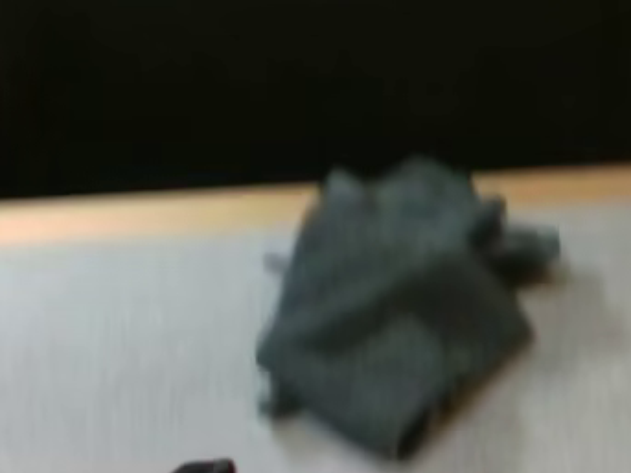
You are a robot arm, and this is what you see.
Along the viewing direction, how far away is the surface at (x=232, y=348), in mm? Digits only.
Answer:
726
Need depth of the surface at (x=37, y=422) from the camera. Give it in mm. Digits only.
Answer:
696
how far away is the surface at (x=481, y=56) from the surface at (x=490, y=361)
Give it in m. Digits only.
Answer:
0.710
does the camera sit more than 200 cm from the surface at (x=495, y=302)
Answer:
no
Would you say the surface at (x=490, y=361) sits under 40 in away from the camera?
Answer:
yes
